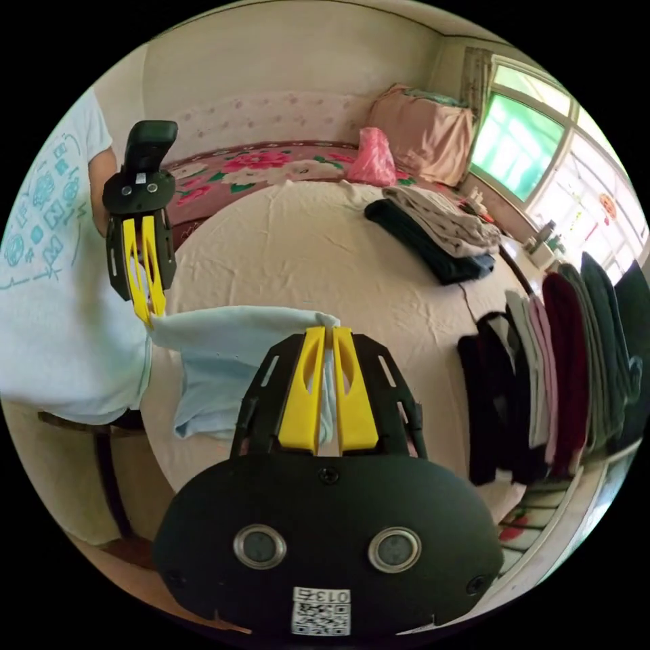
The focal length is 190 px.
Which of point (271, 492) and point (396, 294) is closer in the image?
point (271, 492)

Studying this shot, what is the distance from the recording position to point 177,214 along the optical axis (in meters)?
0.696

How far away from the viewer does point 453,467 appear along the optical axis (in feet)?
0.890

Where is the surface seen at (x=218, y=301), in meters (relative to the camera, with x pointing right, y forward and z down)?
(-0.227, 0.376, -0.061)

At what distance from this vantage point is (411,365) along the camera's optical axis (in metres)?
0.362

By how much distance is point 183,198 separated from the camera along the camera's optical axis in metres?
0.786

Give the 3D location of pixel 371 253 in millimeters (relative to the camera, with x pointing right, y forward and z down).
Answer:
(135, 495, -210)

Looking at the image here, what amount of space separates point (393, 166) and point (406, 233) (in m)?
0.830

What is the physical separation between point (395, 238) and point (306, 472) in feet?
2.114

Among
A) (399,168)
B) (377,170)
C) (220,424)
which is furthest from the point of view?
(399,168)

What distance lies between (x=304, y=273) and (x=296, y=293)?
6.3 cm

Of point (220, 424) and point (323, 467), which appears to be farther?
point (220, 424)

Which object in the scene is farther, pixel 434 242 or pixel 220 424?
pixel 434 242

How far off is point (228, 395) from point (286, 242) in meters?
0.399

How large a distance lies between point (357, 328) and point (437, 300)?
0.840 feet

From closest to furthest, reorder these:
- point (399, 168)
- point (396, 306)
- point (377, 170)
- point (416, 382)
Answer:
point (416, 382), point (396, 306), point (377, 170), point (399, 168)

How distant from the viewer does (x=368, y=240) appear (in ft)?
1.714

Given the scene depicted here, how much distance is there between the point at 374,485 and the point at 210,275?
1.638 ft

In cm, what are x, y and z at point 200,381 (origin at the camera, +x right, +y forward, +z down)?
(-21.6, 29.0, 9.2)

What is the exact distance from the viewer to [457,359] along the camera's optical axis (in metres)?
0.381

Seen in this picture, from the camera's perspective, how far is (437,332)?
0.406 m

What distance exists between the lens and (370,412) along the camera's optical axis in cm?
6.7

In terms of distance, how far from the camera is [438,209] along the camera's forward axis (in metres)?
0.411
